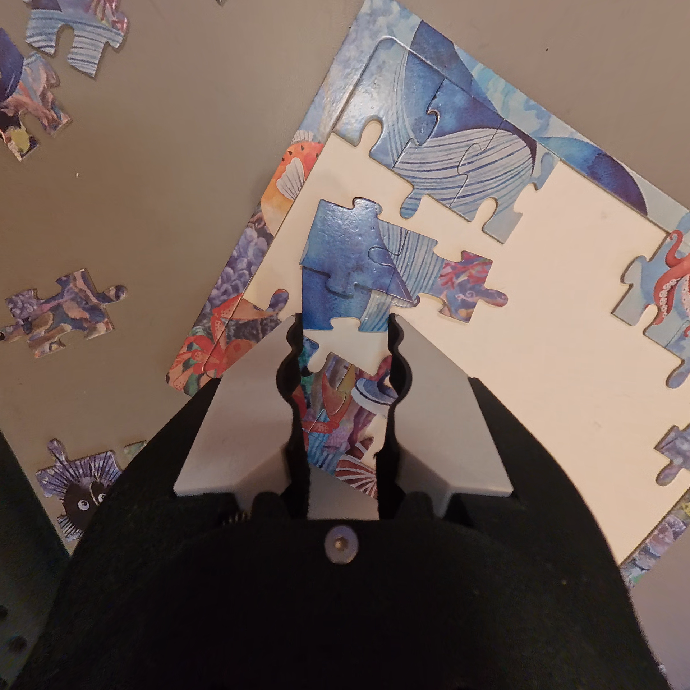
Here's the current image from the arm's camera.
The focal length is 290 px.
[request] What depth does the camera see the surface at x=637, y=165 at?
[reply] 5.6 in
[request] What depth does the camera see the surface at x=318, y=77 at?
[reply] 5.4 in
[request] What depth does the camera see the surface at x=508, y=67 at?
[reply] 5.4 in
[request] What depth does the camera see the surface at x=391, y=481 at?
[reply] 6.6 in
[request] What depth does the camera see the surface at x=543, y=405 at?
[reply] 6.3 in
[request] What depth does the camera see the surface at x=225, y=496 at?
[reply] 2.4 in
